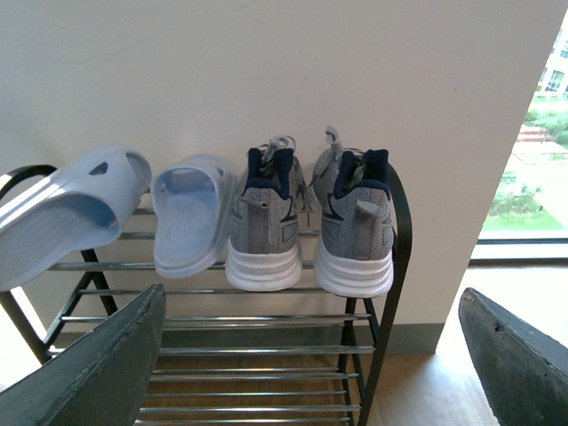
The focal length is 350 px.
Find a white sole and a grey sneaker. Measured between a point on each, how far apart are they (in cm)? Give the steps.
White sole: at (343, 277), depth ≈ 32.7 cm
Grey sneaker: at (353, 252), depth ≈ 31.9 cm
Gap across the image ≈ 2.5 cm
Depth gap = 32.7 - 31.9 = 0.8 cm
Total distance = √(gap across the image² + depth gap²) = √(2.5² + 0.8²) = 2.6 cm
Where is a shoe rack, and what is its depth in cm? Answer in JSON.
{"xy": [318, 388], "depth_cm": 84.8}
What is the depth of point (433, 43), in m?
0.469
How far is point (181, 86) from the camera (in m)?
0.494
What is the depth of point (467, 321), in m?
0.094
